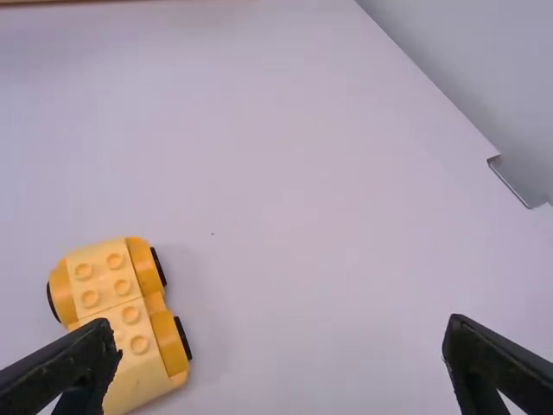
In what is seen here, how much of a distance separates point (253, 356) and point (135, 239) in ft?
0.340

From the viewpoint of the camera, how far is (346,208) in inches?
11.27

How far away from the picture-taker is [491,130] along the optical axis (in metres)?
0.390

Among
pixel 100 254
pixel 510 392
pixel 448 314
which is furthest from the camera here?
pixel 448 314

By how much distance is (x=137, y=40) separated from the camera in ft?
1.151

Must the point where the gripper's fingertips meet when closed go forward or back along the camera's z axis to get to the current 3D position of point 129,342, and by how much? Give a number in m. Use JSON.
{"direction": "forward", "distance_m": 0.071}

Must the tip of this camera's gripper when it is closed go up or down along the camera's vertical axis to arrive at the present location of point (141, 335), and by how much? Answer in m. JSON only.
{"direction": "down", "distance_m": 0.027}

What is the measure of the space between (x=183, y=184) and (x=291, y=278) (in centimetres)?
11.2

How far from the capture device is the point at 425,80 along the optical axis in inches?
16.23

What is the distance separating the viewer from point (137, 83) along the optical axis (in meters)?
0.318

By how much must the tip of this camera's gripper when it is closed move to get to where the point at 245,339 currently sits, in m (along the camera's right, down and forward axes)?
(-0.021, 0.047, 0.122)

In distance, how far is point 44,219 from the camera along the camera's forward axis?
0.765 feet

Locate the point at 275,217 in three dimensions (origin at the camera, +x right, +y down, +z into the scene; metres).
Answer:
(-0.002, 0.005, 0.269)

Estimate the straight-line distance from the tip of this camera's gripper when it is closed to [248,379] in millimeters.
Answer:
130

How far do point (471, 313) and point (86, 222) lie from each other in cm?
29.2

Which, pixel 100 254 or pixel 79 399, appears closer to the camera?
pixel 79 399

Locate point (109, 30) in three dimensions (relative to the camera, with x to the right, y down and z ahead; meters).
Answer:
(-0.176, -0.189, 0.350)

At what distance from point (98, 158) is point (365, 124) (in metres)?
0.251

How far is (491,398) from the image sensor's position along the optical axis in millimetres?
80

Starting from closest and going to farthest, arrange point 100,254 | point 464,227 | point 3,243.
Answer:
point 100,254 → point 3,243 → point 464,227

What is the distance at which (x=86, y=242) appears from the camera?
0.755 ft

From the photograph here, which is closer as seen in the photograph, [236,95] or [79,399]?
[79,399]

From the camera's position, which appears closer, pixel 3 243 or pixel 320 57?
pixel 3 243

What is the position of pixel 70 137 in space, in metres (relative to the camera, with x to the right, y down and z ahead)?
(-0.168, -0.060, 0.273)

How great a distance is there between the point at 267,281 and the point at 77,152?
0.181m

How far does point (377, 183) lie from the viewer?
308 millimetres

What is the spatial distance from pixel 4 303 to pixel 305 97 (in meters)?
0.300
